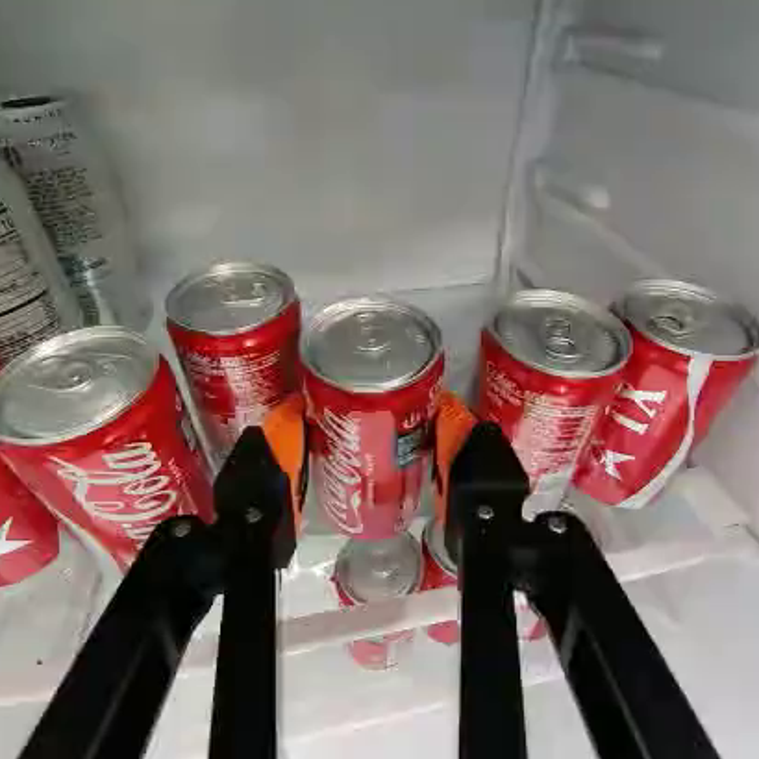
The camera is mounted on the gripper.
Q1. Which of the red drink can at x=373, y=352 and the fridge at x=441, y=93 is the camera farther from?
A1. I think the fridge.

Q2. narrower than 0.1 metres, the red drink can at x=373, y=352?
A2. yes

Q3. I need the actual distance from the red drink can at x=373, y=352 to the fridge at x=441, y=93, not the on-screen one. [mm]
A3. Around 260 millimetres, point to point.

